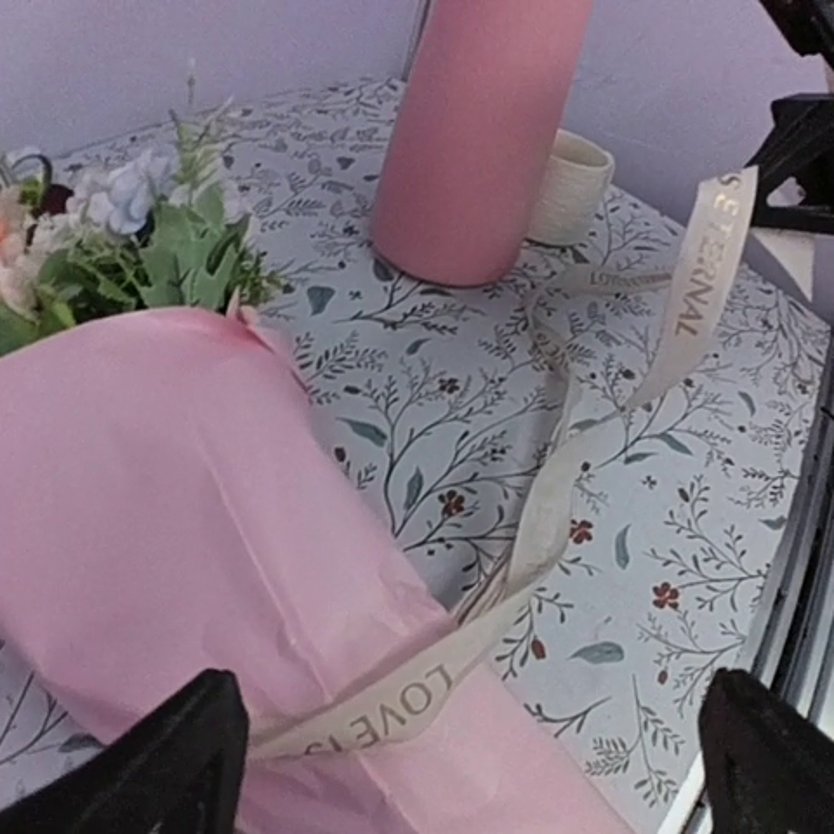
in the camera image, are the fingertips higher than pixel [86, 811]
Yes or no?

yes

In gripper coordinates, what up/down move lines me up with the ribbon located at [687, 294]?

up 3.0 centimeters

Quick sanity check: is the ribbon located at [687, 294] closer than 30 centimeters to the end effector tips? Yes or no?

yes

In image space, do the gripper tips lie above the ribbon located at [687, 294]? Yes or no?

no

